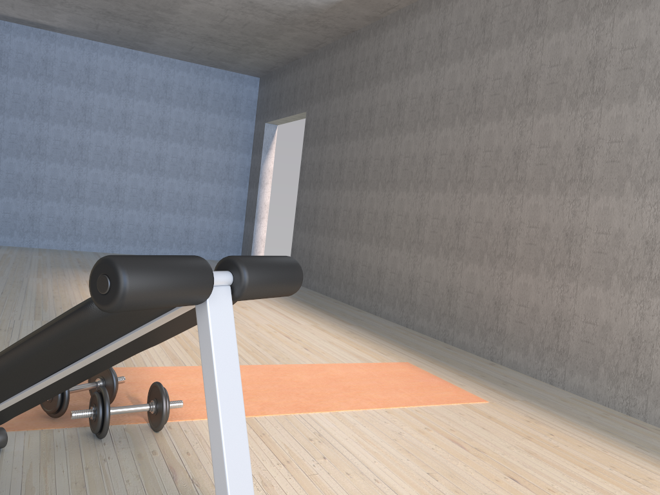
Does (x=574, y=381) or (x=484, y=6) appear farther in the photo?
(x=484, y=6)

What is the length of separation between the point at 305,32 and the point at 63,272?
11.5 feet

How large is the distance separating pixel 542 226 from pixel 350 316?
6.38 ft

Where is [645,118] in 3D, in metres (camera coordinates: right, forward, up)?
(1.63, 2.96, 0.67)

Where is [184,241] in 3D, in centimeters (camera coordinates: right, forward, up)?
(-210, 825, 9)

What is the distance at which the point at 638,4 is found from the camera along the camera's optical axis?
3044 millimetres

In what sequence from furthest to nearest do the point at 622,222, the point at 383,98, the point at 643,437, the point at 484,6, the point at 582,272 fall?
1. the point at 383,98
2. the point at 484,6
3. the point at 582,272
4. the point at 622,222
5. the point at 643,437

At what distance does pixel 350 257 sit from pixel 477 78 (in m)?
2.17

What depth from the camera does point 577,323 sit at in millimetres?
3235

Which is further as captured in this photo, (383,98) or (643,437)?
(383,98)

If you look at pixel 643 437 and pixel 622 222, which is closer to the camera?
pixel 643 437

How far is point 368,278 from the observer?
17.4 feet

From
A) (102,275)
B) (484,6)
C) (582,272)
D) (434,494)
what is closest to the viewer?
(102,275)

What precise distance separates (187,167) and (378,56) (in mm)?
3760

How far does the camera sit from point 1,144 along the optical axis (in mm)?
7121

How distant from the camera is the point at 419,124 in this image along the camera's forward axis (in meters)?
4.75

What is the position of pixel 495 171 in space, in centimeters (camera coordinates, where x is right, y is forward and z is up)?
(113, 392, 52)

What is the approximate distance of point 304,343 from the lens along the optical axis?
3720 millimetres

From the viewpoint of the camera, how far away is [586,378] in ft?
10.3

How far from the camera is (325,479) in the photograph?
1829 millimetres

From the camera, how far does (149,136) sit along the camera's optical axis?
311 inches

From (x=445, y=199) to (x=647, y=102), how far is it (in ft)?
5.42

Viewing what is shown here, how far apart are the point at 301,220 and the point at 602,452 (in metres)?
4.78
